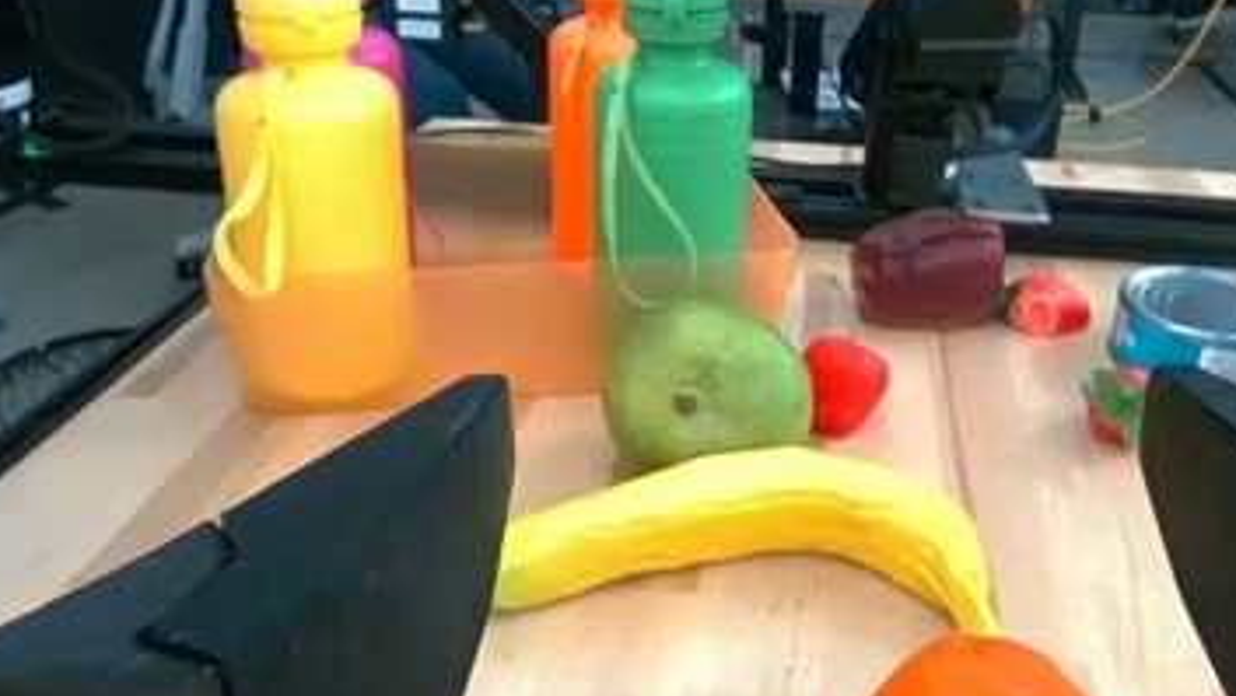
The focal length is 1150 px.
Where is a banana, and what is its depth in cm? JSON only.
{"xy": [789, 498], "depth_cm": 39.8}
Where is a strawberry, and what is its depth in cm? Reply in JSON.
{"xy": [849, 372], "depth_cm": 48.8}
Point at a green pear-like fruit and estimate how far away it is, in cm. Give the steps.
Pixel: (709, 393)
Opposite edges: (602, 396), (799, 361)
Apparent span = sqrt((799 - 602)**2 + (396 - 361)**2) = 200 px
Actual span ~ 7.6 cm
Distance = focal length * actual span / apparent span = 1150 * 7.6 / 200 = 43.7 cm
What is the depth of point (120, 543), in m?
0.402
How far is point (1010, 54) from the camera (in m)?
0.646
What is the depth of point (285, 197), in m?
0.443
